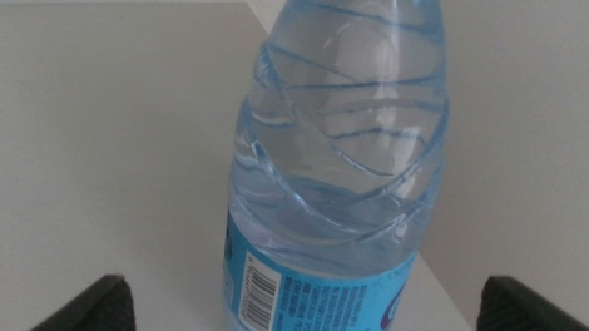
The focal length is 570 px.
In this image, the depth of the surface at 181,162 is roughly 299 mm.
The camera is separated from the surface at 154,299 by 225 mm.
Of the surface at 261,242 and the surface at 68,113, nearest the camera position is the surface at 261,242.
The camera is separated from the surface at 481,182 by 447 mm.
Between the surface at 9,187 and the surface at 503,208, the nearer to the camera turns out to be the surface at 9,187.
